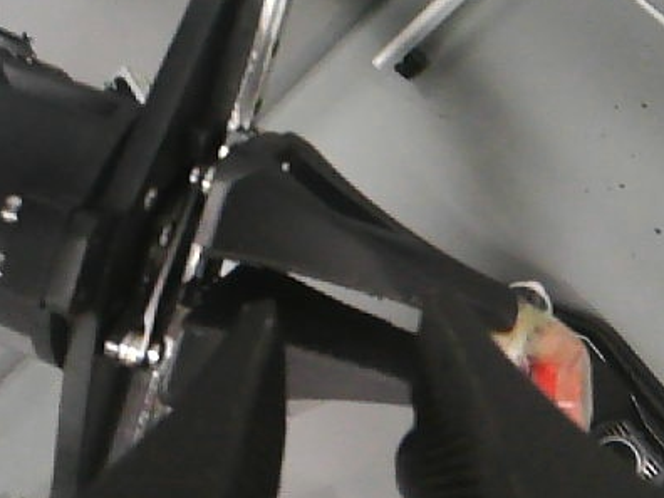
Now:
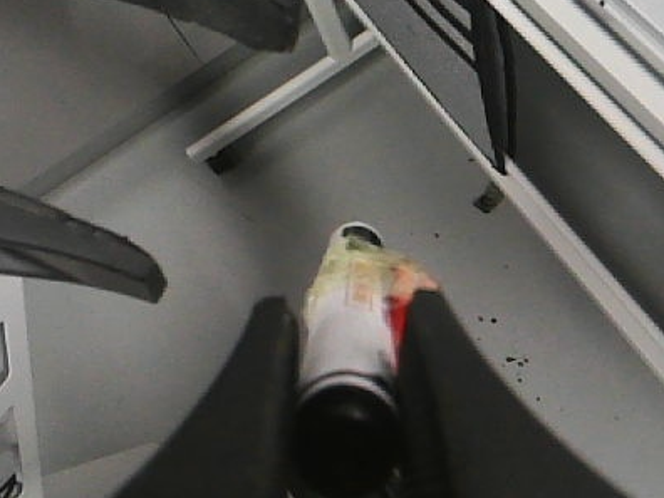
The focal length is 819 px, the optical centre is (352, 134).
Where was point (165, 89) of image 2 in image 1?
[345, 4]
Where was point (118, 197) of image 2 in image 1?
[321, 115]
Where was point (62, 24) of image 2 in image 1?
out of view
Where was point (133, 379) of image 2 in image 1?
hidden
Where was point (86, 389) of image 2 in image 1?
hidden
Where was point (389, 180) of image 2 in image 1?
[583, 55]
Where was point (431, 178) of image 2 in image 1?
[629, 46]
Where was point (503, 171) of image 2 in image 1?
out of view
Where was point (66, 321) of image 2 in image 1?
hidden
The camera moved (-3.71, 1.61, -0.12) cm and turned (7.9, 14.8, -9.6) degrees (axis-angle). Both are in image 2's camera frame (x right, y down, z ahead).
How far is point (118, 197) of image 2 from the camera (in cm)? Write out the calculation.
In image 1: (321, 115)
Lens distortion: small
Corrected for the turn = (321, 115) rotated by (-7.9, -14.8, 9.6) degrees = (96, 207)
Shift in x = 96 - 118 = -22 px
Pixels from centre = 96 - 352 = -256 px
Depth = (focal length · move right - pixels from centre · move ahead) / shift = (819 · (-3.71) - (-256) · (-0.12)) / (-22) = (-3038.49 - 30.72) / (-22) = -3069.21 / (-22) = 139.5 cm
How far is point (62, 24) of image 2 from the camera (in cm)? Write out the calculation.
In image 1: out of view, so can't triangulate
Estimated depth ≈ 111.3 cm
